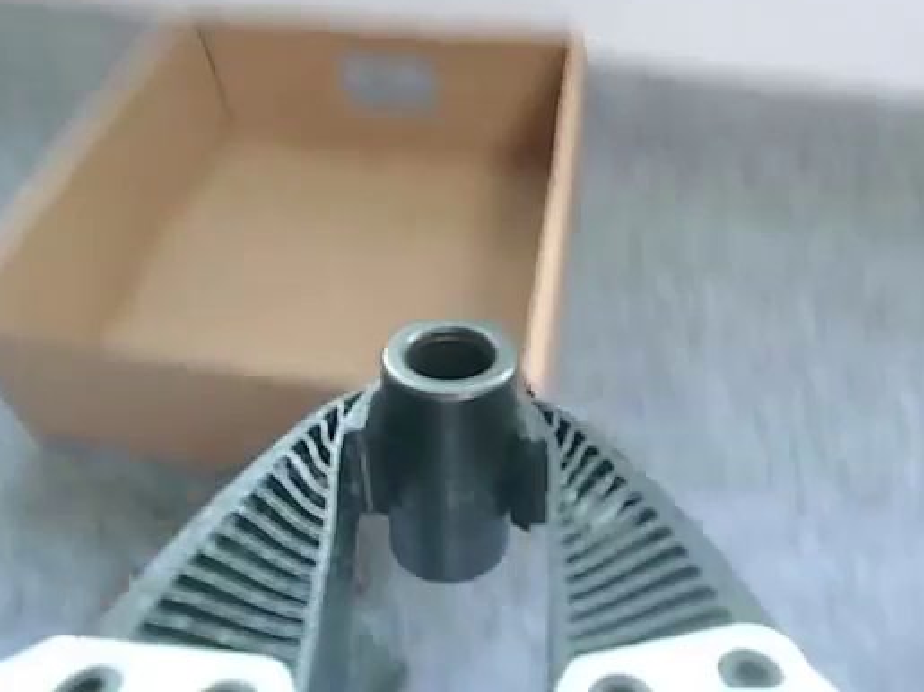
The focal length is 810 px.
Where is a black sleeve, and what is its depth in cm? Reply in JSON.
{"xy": [442, 441], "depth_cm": 10.4}
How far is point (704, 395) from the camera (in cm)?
30.2
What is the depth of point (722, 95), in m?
0.44
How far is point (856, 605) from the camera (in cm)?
25.2
